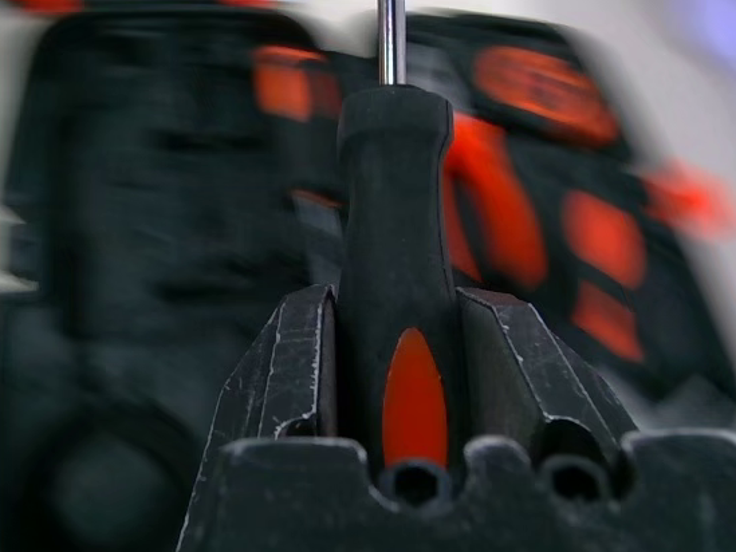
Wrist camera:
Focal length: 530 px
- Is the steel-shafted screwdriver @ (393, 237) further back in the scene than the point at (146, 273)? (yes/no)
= No
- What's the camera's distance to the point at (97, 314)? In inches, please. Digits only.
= 7.3
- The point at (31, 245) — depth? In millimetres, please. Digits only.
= 183
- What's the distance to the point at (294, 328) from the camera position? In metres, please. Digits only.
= 0.079
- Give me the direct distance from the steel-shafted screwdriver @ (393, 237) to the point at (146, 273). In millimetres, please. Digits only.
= 127
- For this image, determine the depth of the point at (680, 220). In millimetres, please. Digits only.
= 247
